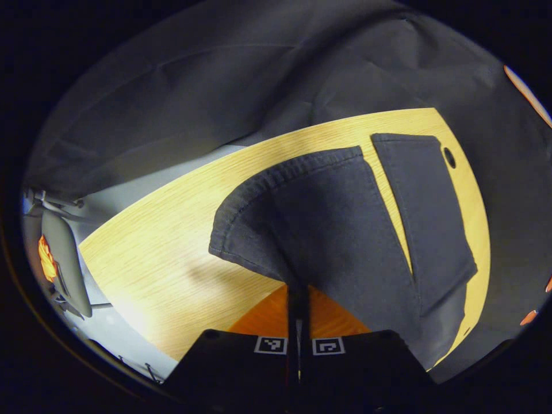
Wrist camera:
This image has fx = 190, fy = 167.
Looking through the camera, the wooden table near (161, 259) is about 14.0 centimetres away.
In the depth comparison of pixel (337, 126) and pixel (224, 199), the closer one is pixel (224, 199).
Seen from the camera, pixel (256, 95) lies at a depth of 52.1 centimetres.
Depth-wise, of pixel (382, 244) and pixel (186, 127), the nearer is pixel (382, 244).
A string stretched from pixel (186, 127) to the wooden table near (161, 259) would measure 62.6 centimetres.
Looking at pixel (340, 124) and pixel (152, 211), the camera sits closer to pixel (152, 211).
